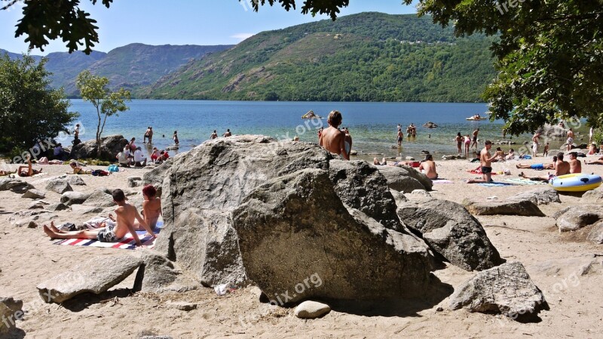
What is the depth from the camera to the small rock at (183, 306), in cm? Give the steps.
Edge pixels: (165, 303), (196, 307)
True size across the view ≈ 37.1 cm
Size in pixels = √((196 - 165)² + (307 - 303)²) = 31 px
Focal length ≈ 460 px
Depth = focal length × true size / size in pixels = 460 × 37.1 / 31 = 550.5 cm
